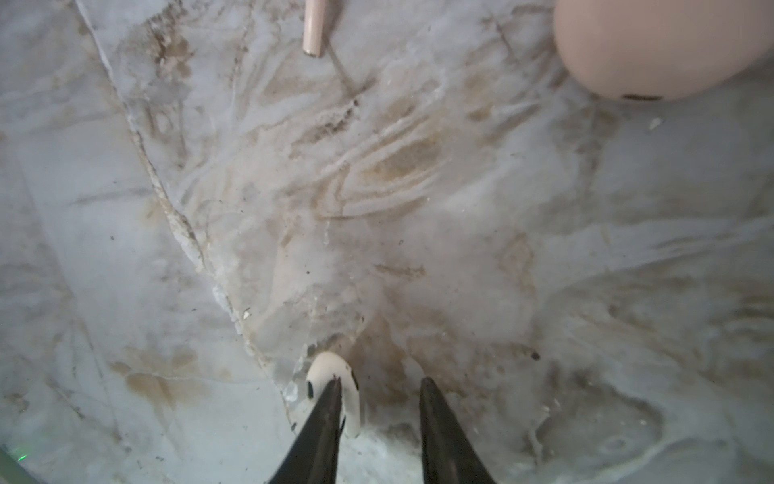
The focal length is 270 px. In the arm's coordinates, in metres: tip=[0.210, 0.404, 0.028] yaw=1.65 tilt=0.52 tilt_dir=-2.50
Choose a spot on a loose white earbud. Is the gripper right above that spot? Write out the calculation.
Loose white earbud: pixel (331, 368)
Spot straight below the gripper: (385, 379)
Error right in the picture ≈ -0.022 m
Error up in the picture ≈ 0.002 m
Picture right, in the arm's axes = (cos(yaw), sin(yaw)) = (cos(1.65), sin(1.65)) = (-0.079, 0.997)
Picture up, in the arm's axes = (-sin(yaw), cos(yaw)) = (-0.997, -0.079)
Move = error right * picture right + error up * picture up = -0.022 * (-0.079, 0.997) + 0.002 * (-0.997, -0.079) = (0.000, -0.022) m
New position = tip + move = (0.210, 0.404) + (0.000, -0.022) = (0.210, 0.382) m
Distance to move = sqrt(0.000^2 + (-0.022)^2) = 0.022 m
Lined up (within 0.02 m)? 0.022 >= 0.02, so no
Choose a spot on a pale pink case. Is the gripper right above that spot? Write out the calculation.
Pale pink case: pixel (653, 45)
Spot straight below the gripper: (385, 379)
Error right in the picture ≈ 0.070 m
Error up in the picture ≈ 0.093 m
Picture right, in the arm's axes = (cos(yaw), sin(yaw)) = (cos(1.65), sin(1.65)) = (-0.079, 0.997)
Picture up, in the arm's axes = (-sin(yaw), cos(yaw)) = (-0.997, -0.079)
Move = error right * picture right + error up * picture up = 0.070 * (-0.079, 0.997) + 0.093 * (-0.997, -0.079) = (-0.098, 0.062) m
New position = tip + move = (0.210, 0.404) + (-0.098, 0.062) = (0.112, 0.466) m
Distance to move = sqrt((-0.098)^2 + 0.062^2) = 0.116 m
Lined up (within 0.02 m)? 0.116 >= 0.02, so no
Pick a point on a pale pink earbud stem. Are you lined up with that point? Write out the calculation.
Pale pink earbud stem: pixel (313, 29)
Spot straight below the gripper: (385, 379)
Error right in the picture ≈ -0.023 m
Error up in the picture ≈ 0.118 m
Picture right, in the arm's axes = (cos(yaw), sin(yaw)) = (cos(1.65), sin(1.65)) = (-0.079, 0.997)
Picture up, in the arm's axes = (-sin(yaw), cos(yaw)) = (-0.997, -0.079)
Move = error right * picture right + error up * picture up = -0.023 * (-0.079, 0.997) + 0.118 * (-0.997, -0.079) = (-0.116, -0.032) m
New position = tip + move = (0.210, 0.404) + (-0.116, -0.032) = (0.094, 0.372) m
Distance to move = sqrt((-0.116)^2 + (-0.032)^2) = 0.120 m
Lined up (within 0.02 m)? 0.120 >= 0.02, so no
